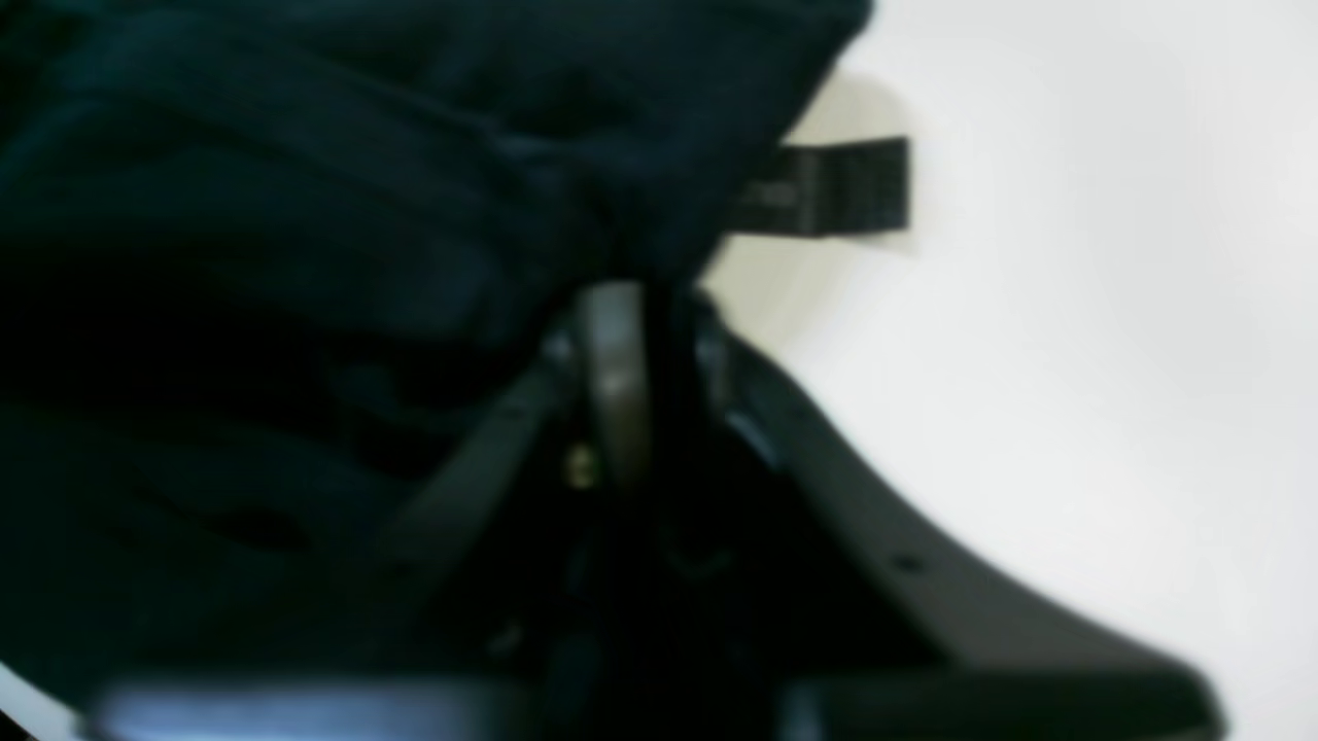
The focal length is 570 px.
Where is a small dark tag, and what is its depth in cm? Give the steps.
Pixel: (823, 189)
Endpoints: (816, 145), (821, 236)
Size in the image = √((821 - 816)² + (236 - 145)²) = 91 px
True size ≈ 1.9 cm
Distance = focal length · true size / size in the image = 570 · 1.9 / 91 = 11.9 cm
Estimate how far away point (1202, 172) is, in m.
0.12
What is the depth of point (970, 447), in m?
0.12
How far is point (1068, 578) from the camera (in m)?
0.12
